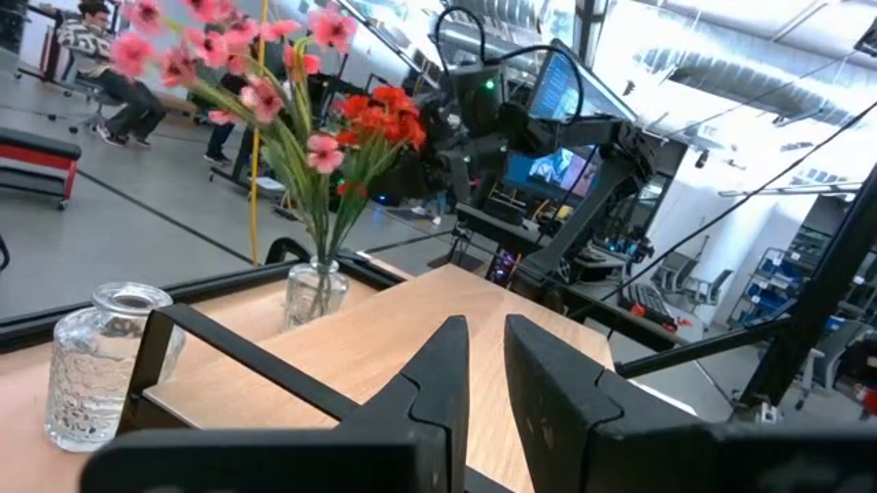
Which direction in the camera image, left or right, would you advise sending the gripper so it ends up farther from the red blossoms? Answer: right
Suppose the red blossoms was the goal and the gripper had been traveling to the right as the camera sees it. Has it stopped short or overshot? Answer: overshot
